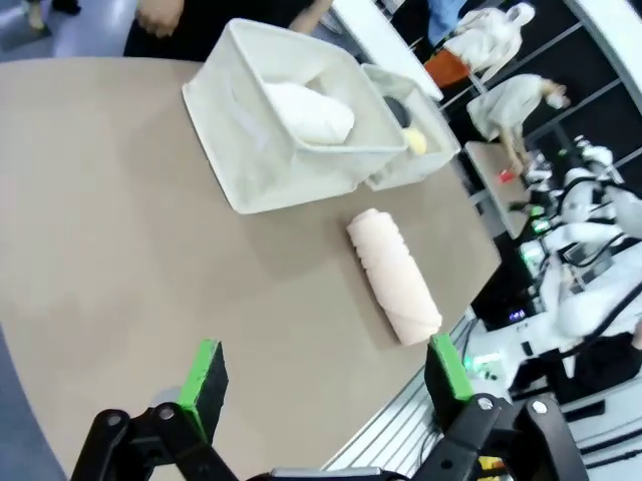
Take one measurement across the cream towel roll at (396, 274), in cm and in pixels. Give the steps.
Physical span: about 7.3 cm
Edge pixels: (373, 287), (416, 265)
Apparent span = sqrt((416 - 373)^2 + (287 - 265)^2) = 48 px
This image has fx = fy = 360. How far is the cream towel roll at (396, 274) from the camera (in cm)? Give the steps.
Distance = focal length * physical span / apparent span = 360 * 7.3 / 48 = 54.8 cm
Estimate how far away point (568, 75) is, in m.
3.04
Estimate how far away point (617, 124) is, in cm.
288.0
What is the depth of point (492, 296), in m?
1.98
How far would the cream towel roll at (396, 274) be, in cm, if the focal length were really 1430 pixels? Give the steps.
Distance = focal length * physical span / apparent span = 1430 * 7.3 / 48 = 217.5 cm
